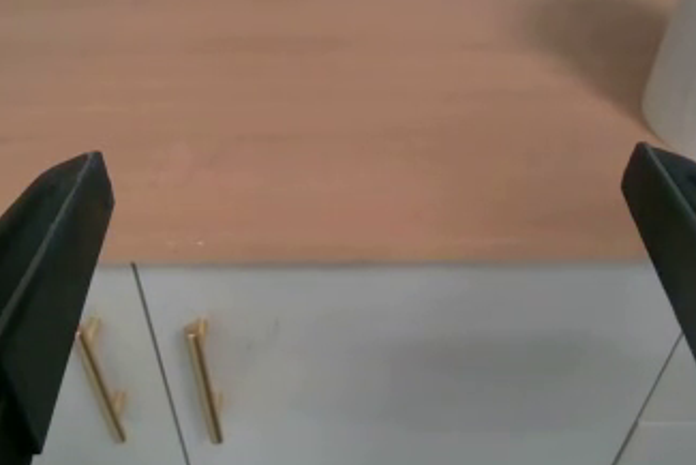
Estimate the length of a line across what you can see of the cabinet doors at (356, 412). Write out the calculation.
Physical span ≈ 38.5 cm
Edges: (177, 414), (638, 410)
Span in the image = √((638 - 177)² + (414 - 410)²) = 461 px
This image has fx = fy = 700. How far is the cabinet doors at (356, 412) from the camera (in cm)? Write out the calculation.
Depth = focal length · physical span / span in the image = 700 · 38.5 / 461 = 58.5 cm
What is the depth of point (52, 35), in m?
0.63
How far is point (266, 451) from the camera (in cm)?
63.0
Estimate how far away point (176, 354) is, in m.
0.51
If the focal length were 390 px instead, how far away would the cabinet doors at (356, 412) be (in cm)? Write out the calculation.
Depth = focal length · physical span / span in the image = 390 · 38.5 / 461 = 32.6 cm
